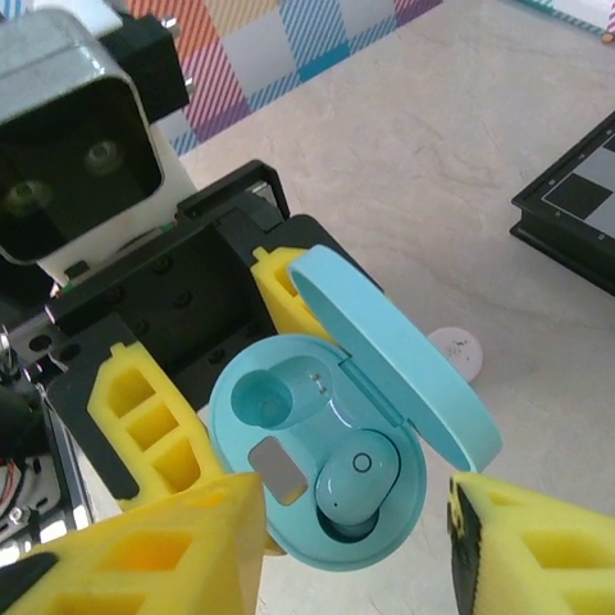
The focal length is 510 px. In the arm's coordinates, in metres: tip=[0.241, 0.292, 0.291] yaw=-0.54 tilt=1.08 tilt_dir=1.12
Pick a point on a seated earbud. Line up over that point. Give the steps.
Seated earbud: pixel (358, 477)
Where the gripper would land: (371, 523)
Error right in the image ~ -0.002 m
Error up in the image ~ 0.009 m
Image right, in the arm's axes = (cos(yaw), sin(yaw)) = (cos(-0.54), sin(-0.54)) = (0.858, -0.514)
Image up, in the arm's axes = (-sin(yaw), cos(yaw)) = (0.514, 0.858)
Move = error right * image right + error up * image up = -0.002 * (0.858, -0.514) + 0.009 * (0.514, 0.858) = (0.003, 0.009) m
Goal = tip + move = (0.241, 0.292) + (0.003, 0.009) = (0.244, 0.301) m
Distance to move = sqrt(0.003**2 + 0.009**2) = 0.009 m
Lined up already (within 0.02 m)? 0.009 < 0.02, so yes
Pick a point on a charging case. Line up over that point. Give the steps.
Charging case: pixel (292, 396)
Where the gripper would land: (371, 523)
Error right in the image ~ -0.018 m
Error up in the image ~ 0.030 m
Image right, in the arm's axes = (cos(yaw), sin(yaw)) = (cos(-0.54), sin(-0.54)) = (0.858, -0.514)
Image up, in the arm's axes = (-sin(yaw), cos(yaw)) = (0.514, 0.858)
Move = error right * image right + error up * image up = -0.018 * (0.858, -0.514) + 0.030 * (0.514, 0.858) = (0.000, 0.035) m
Goal = tip + move = (0.241, 0.292) + (0.000, 0.035) = (0.241, 0.327) m
Distance to move = sqrt(0.000**2 + 0.035**2) = 0.035 m
Lined up already (within 0.02 m)? 0.035 >= 0.02, so no
